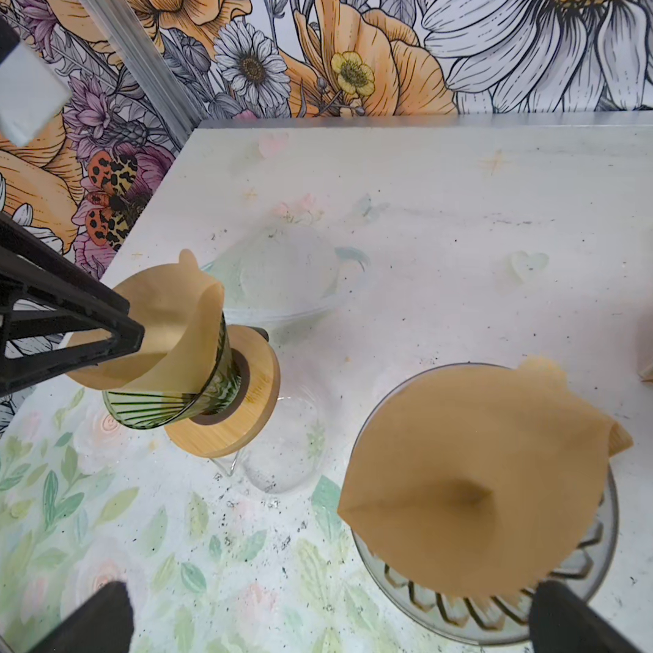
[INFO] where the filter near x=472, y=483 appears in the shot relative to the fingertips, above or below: above
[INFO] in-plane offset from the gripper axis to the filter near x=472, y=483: 3.1 in to the right, 2.6 in down
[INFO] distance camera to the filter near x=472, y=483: 8.9 in
